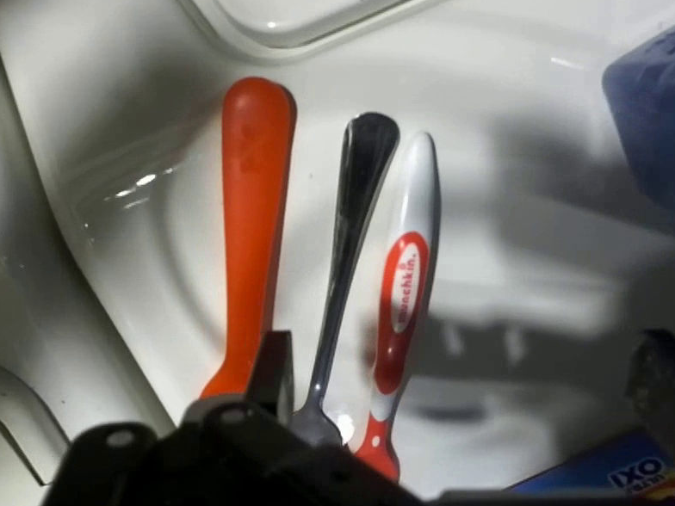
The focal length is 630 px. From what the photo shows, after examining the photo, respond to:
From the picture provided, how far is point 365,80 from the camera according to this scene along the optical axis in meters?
0.228

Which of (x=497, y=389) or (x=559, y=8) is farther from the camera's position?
(x=497, y=389)

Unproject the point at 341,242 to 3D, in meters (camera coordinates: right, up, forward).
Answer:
(0.002, 0.004, 0.242)

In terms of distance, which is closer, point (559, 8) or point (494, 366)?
point (559, 8)

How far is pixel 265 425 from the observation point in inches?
4.40

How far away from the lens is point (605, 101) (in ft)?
0.758

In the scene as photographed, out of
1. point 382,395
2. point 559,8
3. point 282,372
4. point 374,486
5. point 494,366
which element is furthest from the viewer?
point 494,366

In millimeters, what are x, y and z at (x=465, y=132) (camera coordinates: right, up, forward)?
(47, 44, 232)

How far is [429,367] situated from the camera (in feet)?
0.869

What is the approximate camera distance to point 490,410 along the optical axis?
27.5 cm

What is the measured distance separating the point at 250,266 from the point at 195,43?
0.083 meters

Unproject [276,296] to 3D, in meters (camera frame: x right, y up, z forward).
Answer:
(-0.024, -0.017, 0.249)

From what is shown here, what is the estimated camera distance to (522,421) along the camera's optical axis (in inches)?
10.95

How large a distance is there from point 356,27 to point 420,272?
9.1 centimetres

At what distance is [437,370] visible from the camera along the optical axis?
26.6 centimetres

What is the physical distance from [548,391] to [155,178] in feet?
0.611

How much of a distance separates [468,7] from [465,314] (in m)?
0.117

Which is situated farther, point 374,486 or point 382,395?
point 382,395

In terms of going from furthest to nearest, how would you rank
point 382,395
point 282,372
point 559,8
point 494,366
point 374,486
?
point 494,366, point 382,395, point 559,8, point 282,372, point 374,486

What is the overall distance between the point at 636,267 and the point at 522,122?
0.260 feet

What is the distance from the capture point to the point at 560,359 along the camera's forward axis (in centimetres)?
26.8

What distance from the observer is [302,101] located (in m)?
0.227

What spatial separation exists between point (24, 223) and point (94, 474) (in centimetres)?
16.7
